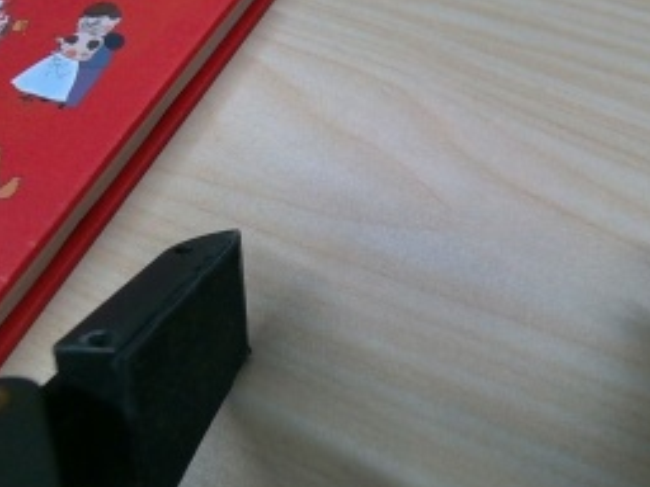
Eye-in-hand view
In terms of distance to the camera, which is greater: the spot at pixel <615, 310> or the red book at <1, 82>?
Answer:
the red book at <1, 82>
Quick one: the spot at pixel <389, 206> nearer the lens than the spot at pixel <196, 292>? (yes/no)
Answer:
no
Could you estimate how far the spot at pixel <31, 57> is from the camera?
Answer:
13.0 cm
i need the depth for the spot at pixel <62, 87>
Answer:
12.5 cm
